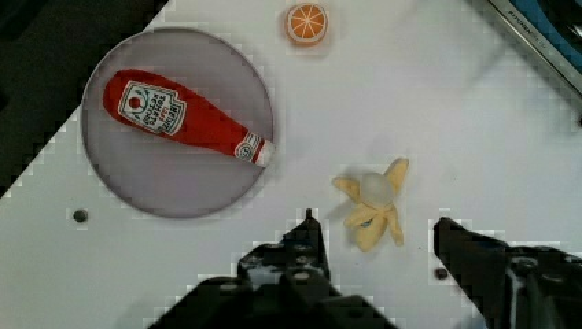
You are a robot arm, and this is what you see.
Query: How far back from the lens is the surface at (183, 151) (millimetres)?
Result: ~564 millimetres.
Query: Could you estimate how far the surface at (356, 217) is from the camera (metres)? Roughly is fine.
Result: ~0.57 metres.
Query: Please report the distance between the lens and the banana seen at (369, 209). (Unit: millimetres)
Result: ~566 millimetres.
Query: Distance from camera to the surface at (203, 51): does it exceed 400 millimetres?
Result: Yes.
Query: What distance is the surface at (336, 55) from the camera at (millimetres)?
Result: ~584 millimetres.
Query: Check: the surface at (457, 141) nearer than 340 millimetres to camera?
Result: No.
